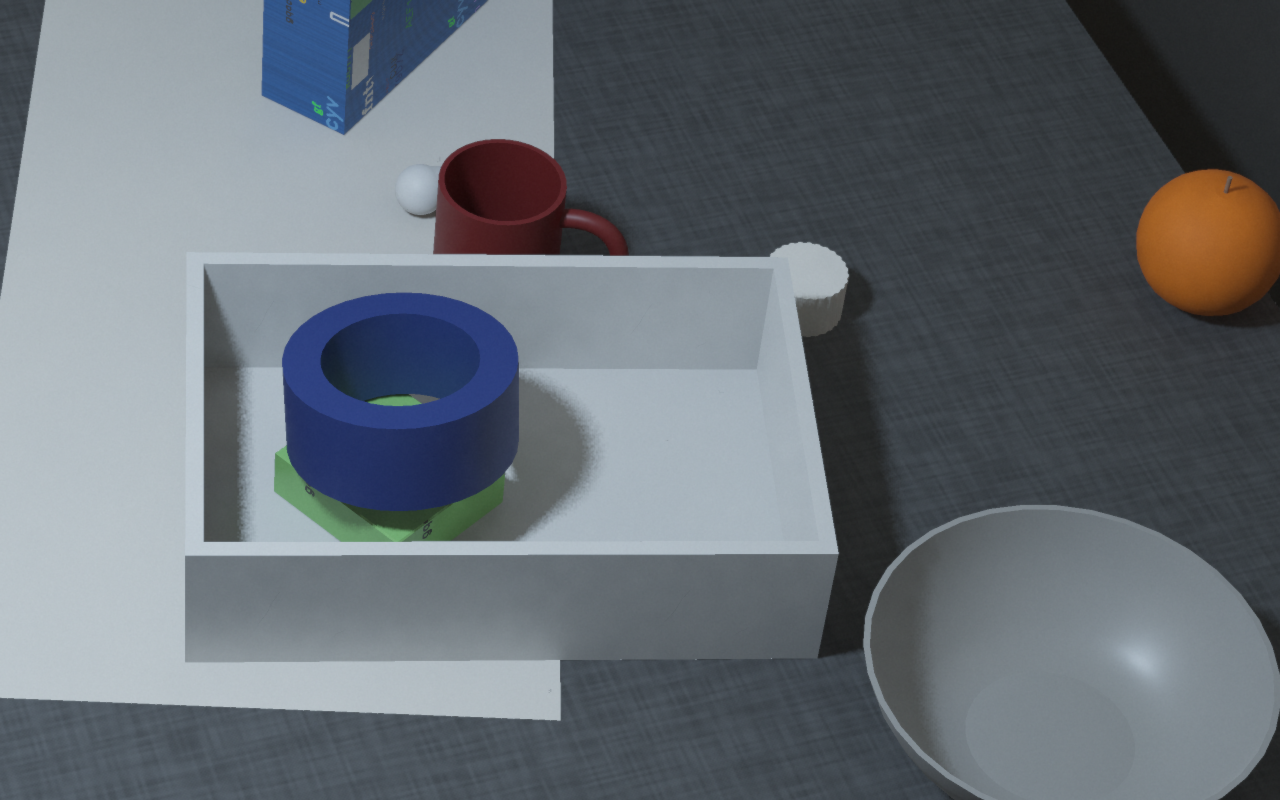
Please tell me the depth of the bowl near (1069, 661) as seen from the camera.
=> Approximately 1.65 metres
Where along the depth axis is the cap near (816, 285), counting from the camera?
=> Approximately 1.79 metres
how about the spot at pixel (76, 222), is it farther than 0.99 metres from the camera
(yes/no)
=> Yes
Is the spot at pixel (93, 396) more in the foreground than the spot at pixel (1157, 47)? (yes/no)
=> Yes
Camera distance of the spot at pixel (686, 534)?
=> Approximately 1.69 metres
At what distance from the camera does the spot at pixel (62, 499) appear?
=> Approximately 1.67 metres
